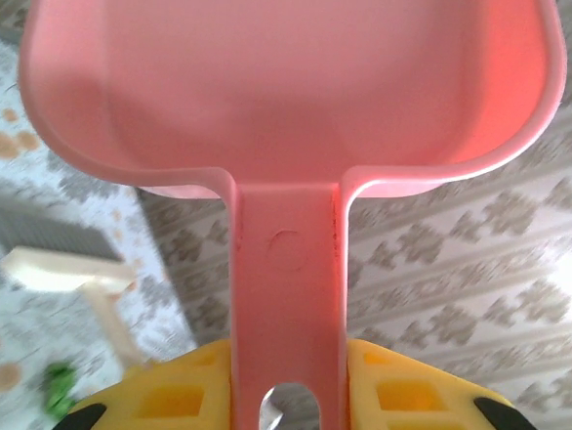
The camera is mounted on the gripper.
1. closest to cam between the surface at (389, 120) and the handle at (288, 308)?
the handle at (288, 308)
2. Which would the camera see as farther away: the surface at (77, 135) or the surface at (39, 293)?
the surface at (39, 293)
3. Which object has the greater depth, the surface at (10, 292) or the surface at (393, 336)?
the surface at (393, 336)
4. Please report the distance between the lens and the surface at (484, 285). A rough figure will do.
about 587 mm
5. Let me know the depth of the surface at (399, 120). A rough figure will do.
about 118 mm
